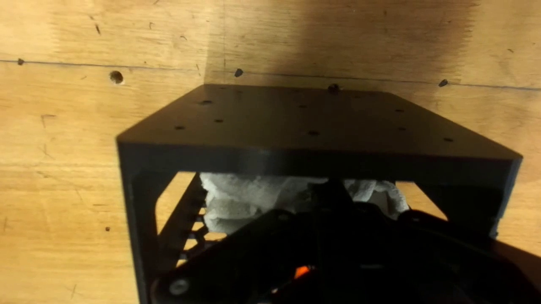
Depth comparison of pixel (109, 15) and pixel (455, 269): the farther is pixel (109, 15).
In this photo, of pixel (446, 35) and pixel (416, 191), the one closer to the camera is pixel (446, 35).
Of pixel (246, 237) and pixel (200, 58), the one with the larger depth is pixel (200, 58).
The straight-line distance between pixel (246, 237) and pixel (455, 269) is 0.072 m.
